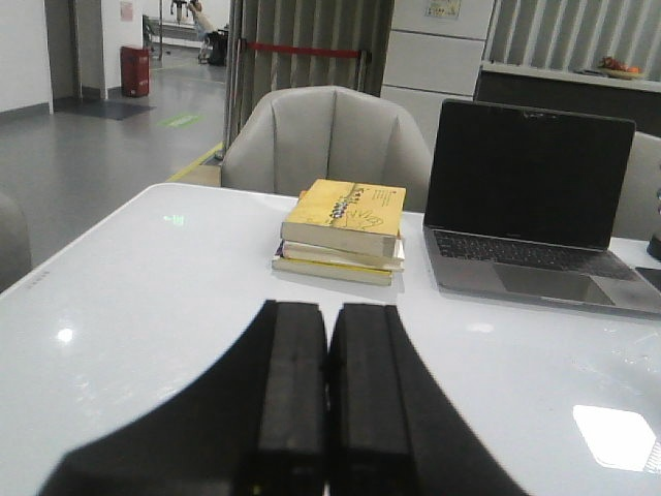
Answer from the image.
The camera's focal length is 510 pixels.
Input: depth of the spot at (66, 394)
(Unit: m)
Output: approx. 0.404 m
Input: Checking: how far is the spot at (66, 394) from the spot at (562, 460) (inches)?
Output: approx. 15.5 in
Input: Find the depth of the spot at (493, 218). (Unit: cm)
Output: approx. 82.2 cm
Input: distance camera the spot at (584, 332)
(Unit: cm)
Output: approx. 58.7 cm
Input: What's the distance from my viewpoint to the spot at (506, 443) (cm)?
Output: approx. 40.8 cm
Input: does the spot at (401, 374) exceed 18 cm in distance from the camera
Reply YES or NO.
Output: NO
